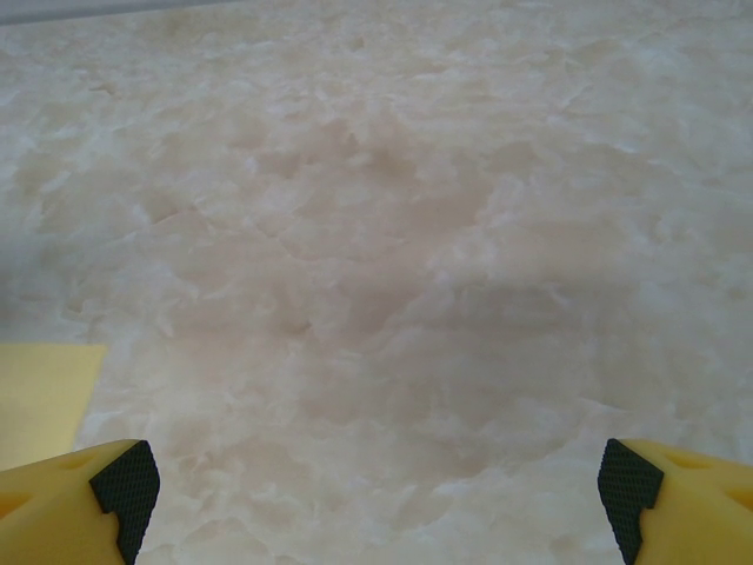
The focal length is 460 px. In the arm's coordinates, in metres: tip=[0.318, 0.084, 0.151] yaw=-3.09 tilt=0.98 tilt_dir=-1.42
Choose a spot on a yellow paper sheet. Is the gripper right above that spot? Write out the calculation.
Yellow paper sheet: pixel (48, 379)
Going straight down, the gripper lands at: (423, 514)
Error right in the picture ≈ -0.219 m
Error up in the picture ≈ 0.075 m
Picture right, in the arm's axes = (cos(yaw), sin(yaw)) = (cos(-3.09), sin(-3.09)) = (-0.999, -0.052)
Picture up, in the arm's axes = (-sin(yaw), cos(yaw)) = (0.052, -0.999)
Move = error right × picture right + error up × picture up = -0.219 × (-0.999, -0.052) + 0.075 × (0.052, -0.999) = (0.223, -0.064) m
New position = tip + move = (0.318, 0.084) + (0.223, -0.064) = (0.541, 0.020) m
Length of the move = √(0.223² + (-0.064)²) = 0.232 m
Lined up (within 0.02 m)? 0.232 ≥ 0.02, so no
